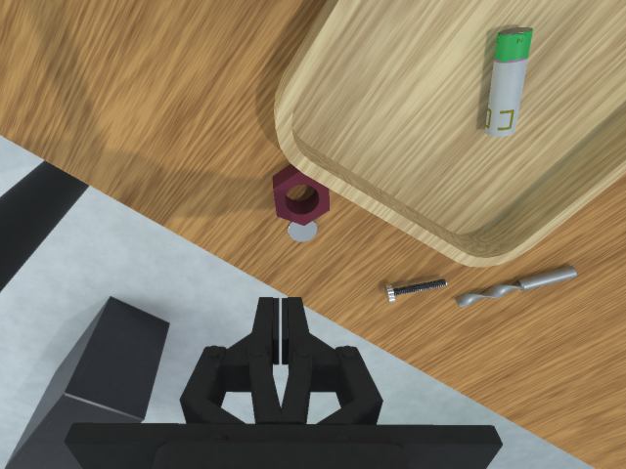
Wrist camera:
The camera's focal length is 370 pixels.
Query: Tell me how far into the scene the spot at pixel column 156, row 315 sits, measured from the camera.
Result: 128.9 centimetres.
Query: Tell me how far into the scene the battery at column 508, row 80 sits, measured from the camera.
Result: 19.2 centimetres.
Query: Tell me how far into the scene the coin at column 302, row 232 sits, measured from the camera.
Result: 24.6 centimetres.
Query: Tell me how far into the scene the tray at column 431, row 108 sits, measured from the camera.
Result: 20.9 centimetres.
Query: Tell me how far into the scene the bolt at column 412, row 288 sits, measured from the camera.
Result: 27.9 centimetres.
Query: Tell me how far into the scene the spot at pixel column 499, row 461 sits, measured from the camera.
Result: 224.3 centimetres.
